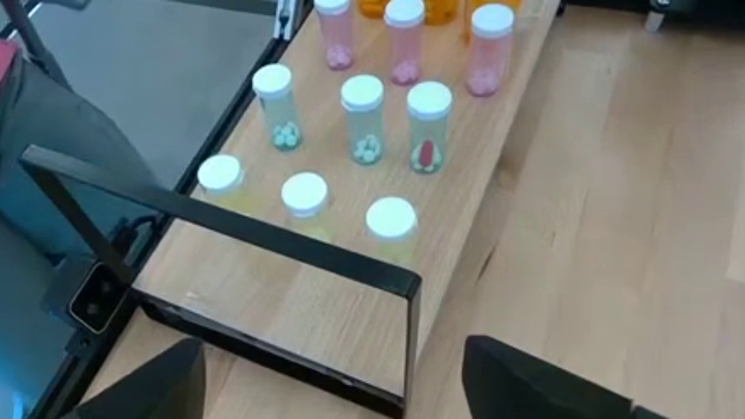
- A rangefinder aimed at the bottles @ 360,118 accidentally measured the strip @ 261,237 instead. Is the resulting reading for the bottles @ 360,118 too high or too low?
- too low
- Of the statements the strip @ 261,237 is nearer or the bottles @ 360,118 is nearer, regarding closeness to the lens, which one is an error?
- the bottles is nearer
